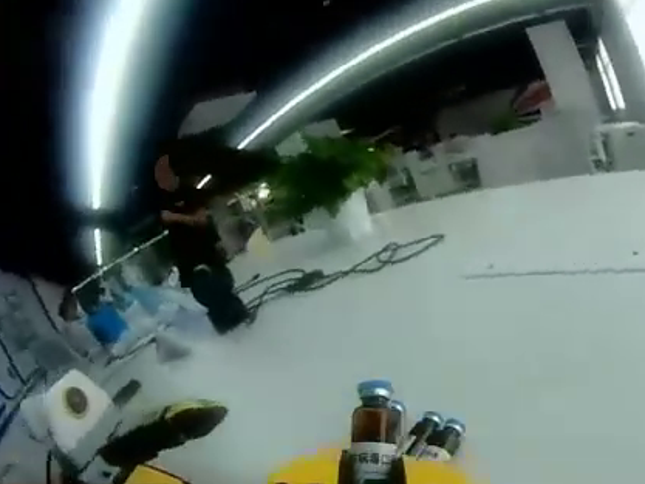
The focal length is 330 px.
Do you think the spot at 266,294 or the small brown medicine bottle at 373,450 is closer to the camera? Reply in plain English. Of the two, the spot at 266,294 and the small brown medicine bottle at 373,450, the one nearest the camera is the small brown medicine bottle at 373,450.
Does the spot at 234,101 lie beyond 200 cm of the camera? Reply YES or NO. YES
